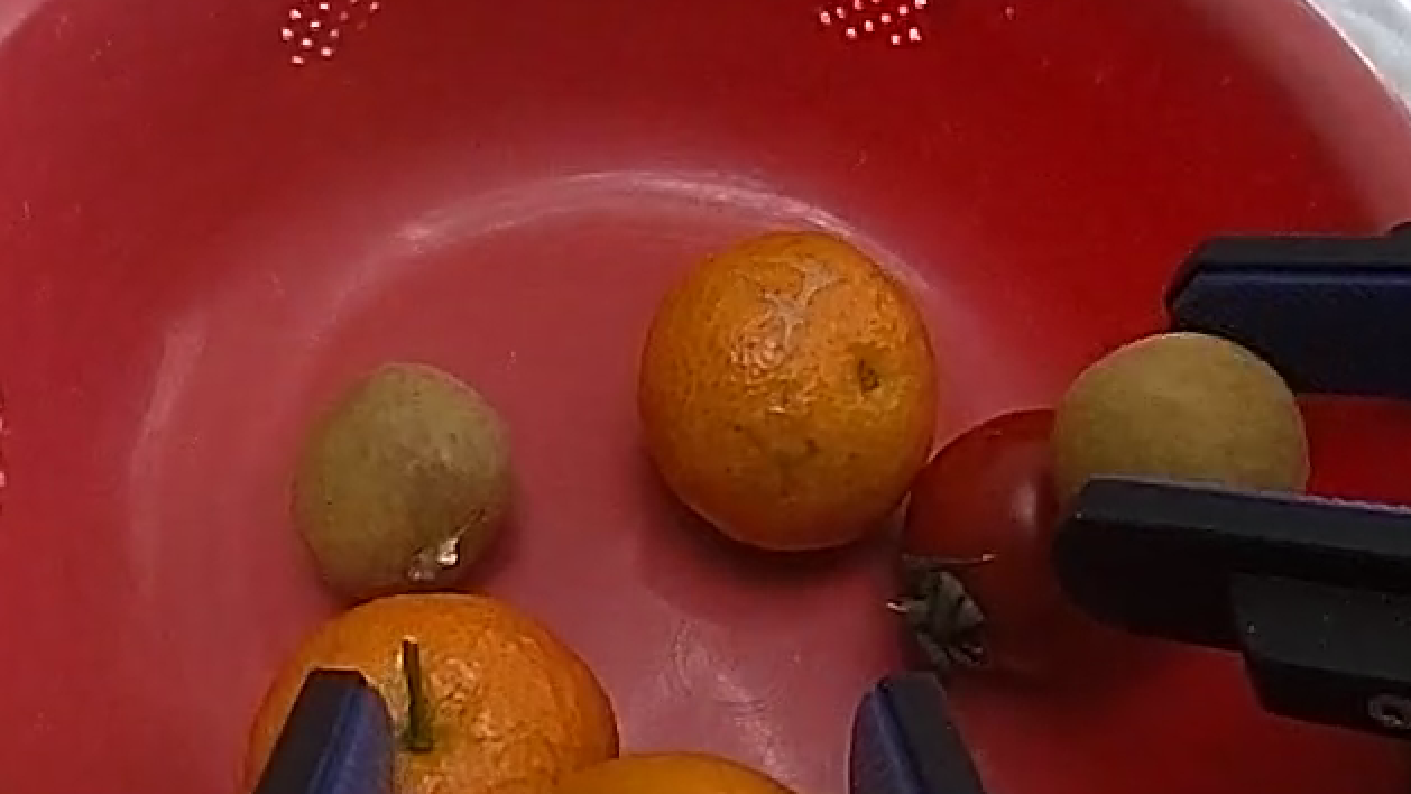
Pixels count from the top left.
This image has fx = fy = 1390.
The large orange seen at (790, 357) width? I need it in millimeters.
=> 35 millimeters
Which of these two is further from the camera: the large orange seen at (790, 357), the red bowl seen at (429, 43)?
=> The red bowl
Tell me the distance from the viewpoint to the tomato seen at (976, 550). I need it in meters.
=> 0.153 meters
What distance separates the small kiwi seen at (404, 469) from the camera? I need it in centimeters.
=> 15.6 centimeters
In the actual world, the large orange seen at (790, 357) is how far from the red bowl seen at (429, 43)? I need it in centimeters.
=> 7.5 centimeters
